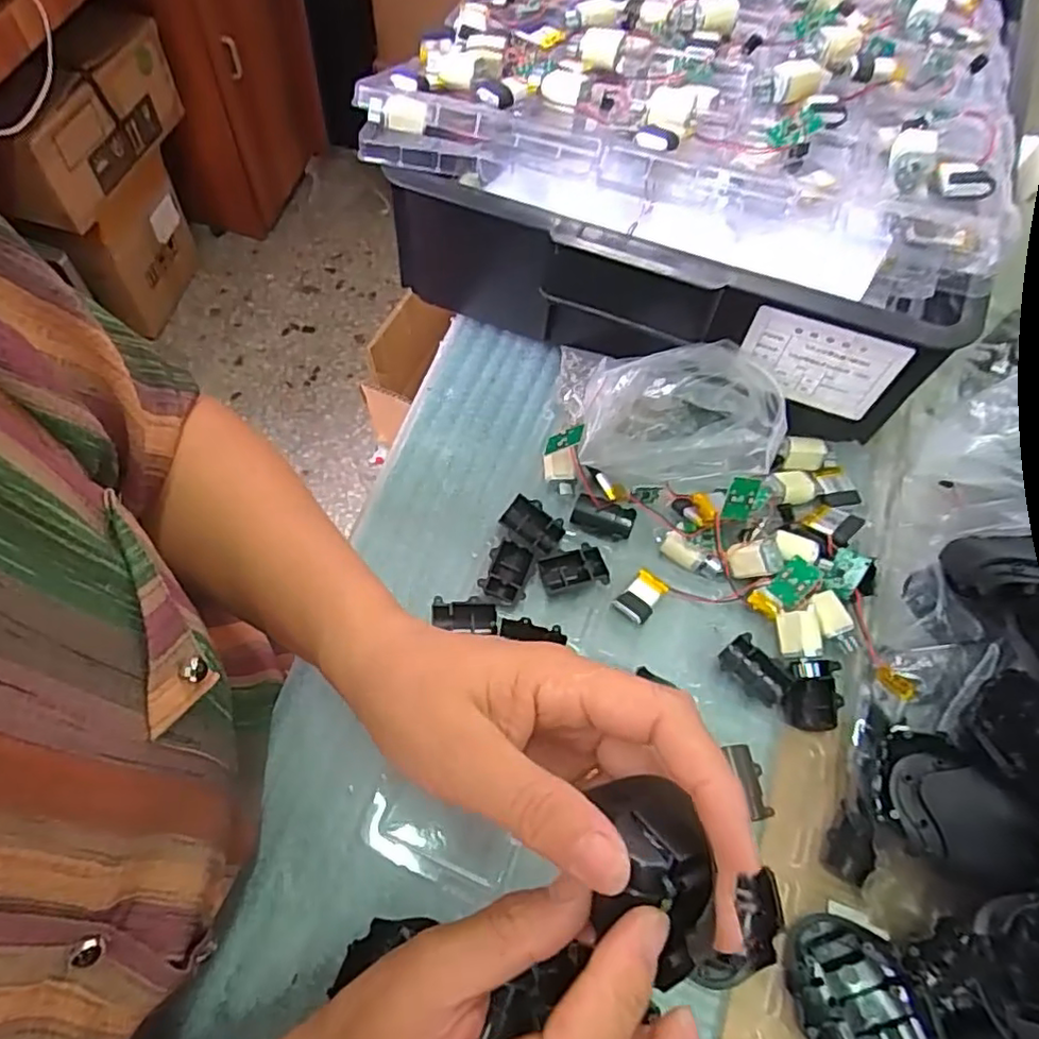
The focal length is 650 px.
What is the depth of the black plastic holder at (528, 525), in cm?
39.9
